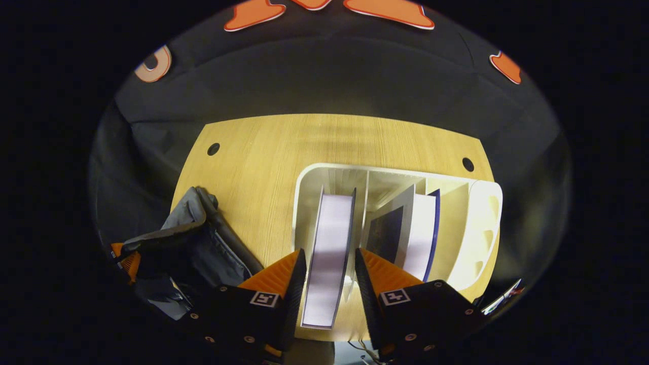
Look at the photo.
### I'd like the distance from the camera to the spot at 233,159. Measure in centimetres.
44.1

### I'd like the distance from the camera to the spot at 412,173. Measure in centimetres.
19.0

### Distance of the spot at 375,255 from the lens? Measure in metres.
0.127

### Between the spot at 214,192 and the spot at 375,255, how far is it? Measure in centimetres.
47.7

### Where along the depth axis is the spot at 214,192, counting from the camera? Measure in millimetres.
409

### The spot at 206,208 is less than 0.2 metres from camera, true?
Nope

